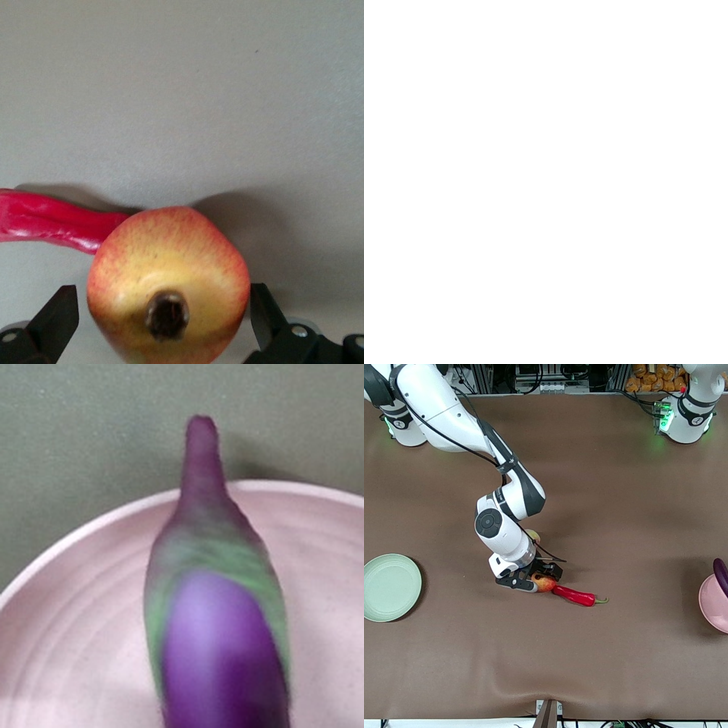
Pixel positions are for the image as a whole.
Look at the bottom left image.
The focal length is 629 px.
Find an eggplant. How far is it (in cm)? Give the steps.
Location: (214, 634)
Endpoints: (157, 687), (285, 674)
Size in pixels = √((285 - 157)² + (687 - 674)²) = 129 px
Real size ≈ 3.0 cm
Distance from the camera = focal length × real size / size in pixels = 629 × 3.0 / 129 = 14.6 cm
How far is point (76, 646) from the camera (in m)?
0.202
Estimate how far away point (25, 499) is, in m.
0.206
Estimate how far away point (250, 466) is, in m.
0.203
